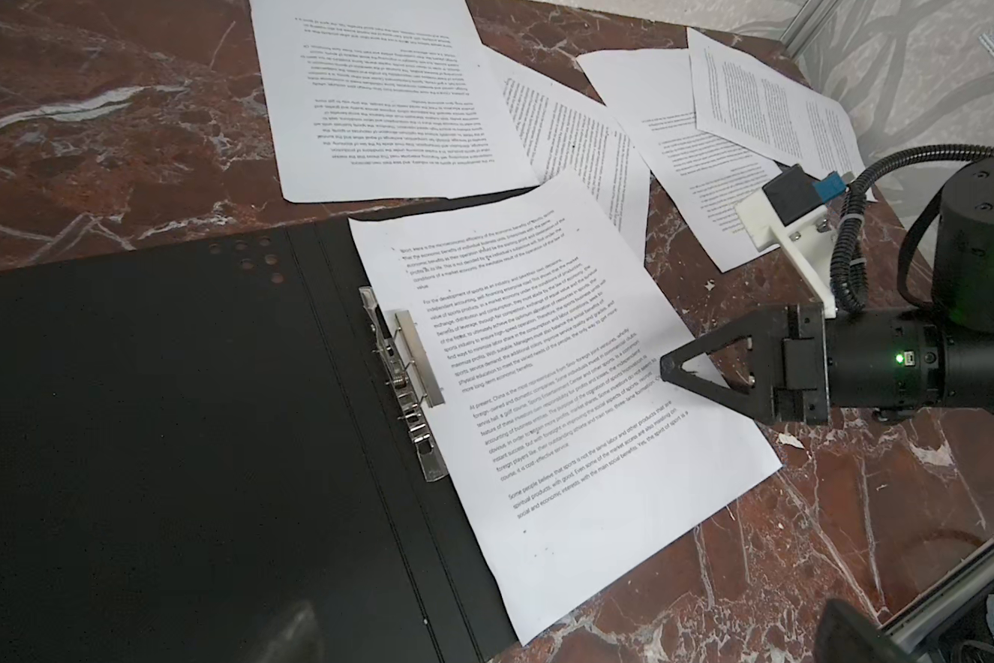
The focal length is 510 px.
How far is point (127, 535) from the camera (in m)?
0.262
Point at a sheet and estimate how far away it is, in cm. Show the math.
Pixel: (591, 458)
Opposite edges: (501, 201), (650, 554)
Size in pixels = √((650 - 501)² + (554 - 201)²) = 383 px
Actual size ≈ 29.8 cm
Depth = focal length × actual size / size in pixels = 510 × 29.8 / 383 = 39.7 cm
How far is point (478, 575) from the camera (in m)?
0.317
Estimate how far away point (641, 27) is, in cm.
68.9
